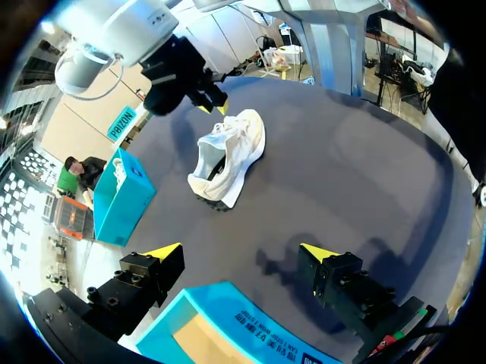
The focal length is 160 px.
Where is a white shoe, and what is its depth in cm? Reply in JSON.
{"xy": [233, 145], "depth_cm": 33.4}
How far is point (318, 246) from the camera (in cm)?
27.4
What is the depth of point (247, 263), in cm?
31.6
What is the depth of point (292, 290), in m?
0.256
